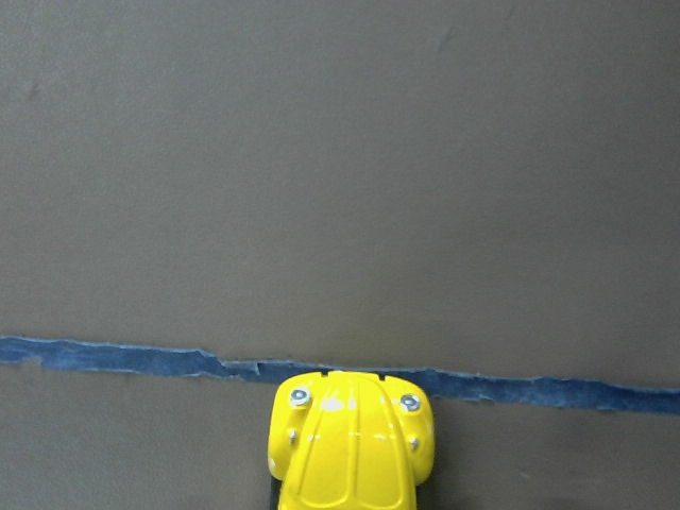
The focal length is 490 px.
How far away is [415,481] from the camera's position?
0.139 m

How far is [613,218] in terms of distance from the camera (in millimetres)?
156

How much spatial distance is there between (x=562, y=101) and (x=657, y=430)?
0.112 metres

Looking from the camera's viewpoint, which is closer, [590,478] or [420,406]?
[420,406]

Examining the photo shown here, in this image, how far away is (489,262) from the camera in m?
0.156

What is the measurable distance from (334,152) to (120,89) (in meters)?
0.067

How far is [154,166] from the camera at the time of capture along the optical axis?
152 mm

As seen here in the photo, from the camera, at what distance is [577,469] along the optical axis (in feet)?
0.532

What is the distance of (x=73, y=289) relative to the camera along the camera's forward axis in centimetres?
15.4

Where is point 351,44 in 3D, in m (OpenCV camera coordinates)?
(0.003, -0.065, 0.150)

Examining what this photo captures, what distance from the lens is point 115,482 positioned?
15.9 cm

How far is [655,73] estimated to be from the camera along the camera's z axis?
15.3cm

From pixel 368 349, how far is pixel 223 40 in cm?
10.5

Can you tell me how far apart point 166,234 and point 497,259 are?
104 millimetres

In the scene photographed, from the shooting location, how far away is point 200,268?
0.154 m

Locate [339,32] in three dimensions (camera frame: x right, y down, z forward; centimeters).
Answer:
(0.0, -6.8, 15.0)

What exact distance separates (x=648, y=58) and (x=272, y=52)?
11.6 cm

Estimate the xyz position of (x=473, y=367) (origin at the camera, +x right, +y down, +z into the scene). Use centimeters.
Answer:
(4.3, 3.5, 15.9)

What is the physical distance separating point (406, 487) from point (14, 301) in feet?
0.429
